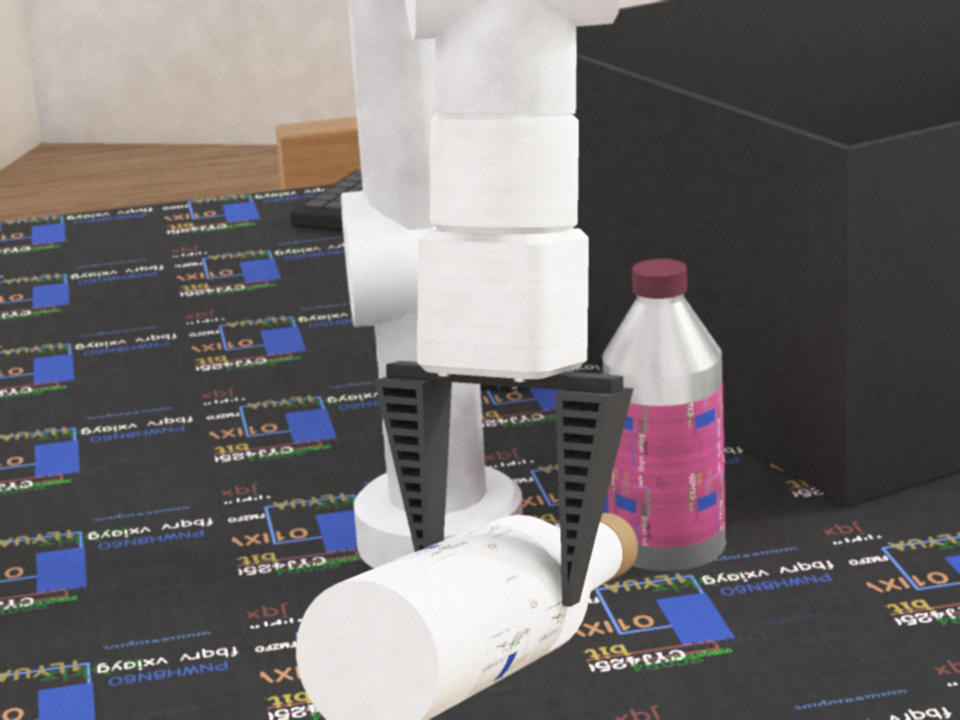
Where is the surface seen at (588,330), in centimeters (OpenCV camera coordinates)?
(7.6, -2.1, 152.9)

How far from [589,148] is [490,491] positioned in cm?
30.7

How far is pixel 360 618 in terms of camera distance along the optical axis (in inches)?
31.49

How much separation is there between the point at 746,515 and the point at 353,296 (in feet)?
0.94

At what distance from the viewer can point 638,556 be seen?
48.78 inches

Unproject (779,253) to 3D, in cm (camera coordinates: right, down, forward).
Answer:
(17.9, -6.4, 129.8)

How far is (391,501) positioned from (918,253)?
0.34 meters

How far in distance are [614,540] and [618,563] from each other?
0.035ft

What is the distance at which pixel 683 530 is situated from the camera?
48.32 inches

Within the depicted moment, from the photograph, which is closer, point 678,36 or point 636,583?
point 636,583

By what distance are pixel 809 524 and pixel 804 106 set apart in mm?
509

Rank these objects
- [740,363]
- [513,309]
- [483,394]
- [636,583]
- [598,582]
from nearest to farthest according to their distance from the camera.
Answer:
[513,309], [598,582], [636,583], [740,363], [483,394]

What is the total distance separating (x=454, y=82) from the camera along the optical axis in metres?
0.86

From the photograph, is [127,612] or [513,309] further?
[127,612]

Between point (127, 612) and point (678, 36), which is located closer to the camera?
point (127, 612)

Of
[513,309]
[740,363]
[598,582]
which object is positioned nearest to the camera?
[513,309]

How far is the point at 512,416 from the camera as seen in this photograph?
1460 millimetres

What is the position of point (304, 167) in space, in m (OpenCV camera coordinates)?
(-0.322, -0.354, 3.990)

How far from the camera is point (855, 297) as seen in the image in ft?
4.11

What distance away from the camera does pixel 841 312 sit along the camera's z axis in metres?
1.26

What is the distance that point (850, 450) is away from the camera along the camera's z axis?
1.28 metres

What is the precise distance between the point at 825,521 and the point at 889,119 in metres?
0.55

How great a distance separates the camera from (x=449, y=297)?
0.87 meters
